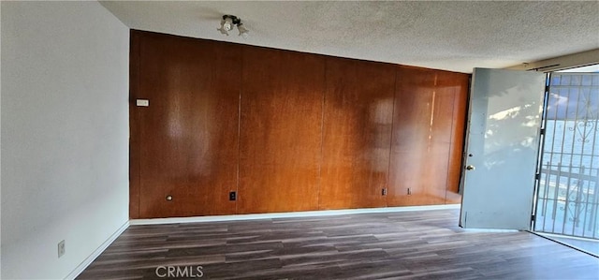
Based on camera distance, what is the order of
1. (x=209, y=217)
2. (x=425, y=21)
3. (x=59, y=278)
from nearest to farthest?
(x=59, y=278)
(x=425, y=21)
(x=209, y=217)

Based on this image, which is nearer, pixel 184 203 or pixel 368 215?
pixel 184 203

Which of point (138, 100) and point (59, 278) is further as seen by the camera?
point (138, 100)

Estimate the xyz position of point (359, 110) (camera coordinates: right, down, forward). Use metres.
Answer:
(0.89, -0.43, 3.91)

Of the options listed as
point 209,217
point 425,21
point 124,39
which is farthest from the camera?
point 209,217

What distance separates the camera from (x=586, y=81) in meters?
3.44

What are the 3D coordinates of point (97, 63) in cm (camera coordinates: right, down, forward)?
(-181, -69, 238)

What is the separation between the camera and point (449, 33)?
2.66 metres

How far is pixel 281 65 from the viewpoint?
11.6ft

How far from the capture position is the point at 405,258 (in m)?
2.67

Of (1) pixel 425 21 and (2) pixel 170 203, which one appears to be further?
(2) pixel 170 203

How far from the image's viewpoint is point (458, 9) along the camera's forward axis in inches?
84.4

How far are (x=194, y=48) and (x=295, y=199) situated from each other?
2.36 m

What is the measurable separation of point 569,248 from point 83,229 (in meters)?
5.02

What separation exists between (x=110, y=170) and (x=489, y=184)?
176 inches

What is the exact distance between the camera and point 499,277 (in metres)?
2.39

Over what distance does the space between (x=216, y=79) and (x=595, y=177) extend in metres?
4.99

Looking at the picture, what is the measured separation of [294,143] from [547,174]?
3.45 meters

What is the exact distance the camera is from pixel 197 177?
334cm

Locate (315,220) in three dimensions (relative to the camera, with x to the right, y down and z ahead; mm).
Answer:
(227, 1114, 3678)

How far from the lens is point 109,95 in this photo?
260 cm

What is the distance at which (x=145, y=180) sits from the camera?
318cm

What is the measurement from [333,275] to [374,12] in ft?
7.54
